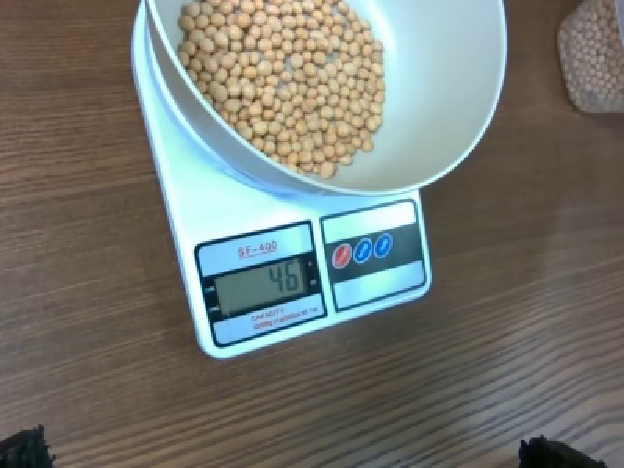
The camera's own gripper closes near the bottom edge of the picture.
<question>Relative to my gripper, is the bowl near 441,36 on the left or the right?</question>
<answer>Right</answer>
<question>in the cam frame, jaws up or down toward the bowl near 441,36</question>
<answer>Up</answer>
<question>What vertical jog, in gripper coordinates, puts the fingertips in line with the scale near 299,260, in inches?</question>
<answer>Down by 1.5 inches</answer>
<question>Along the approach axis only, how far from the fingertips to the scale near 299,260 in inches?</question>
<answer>7.2 inches</answer>
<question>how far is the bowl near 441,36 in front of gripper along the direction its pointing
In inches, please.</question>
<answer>8.6 inches</answer>
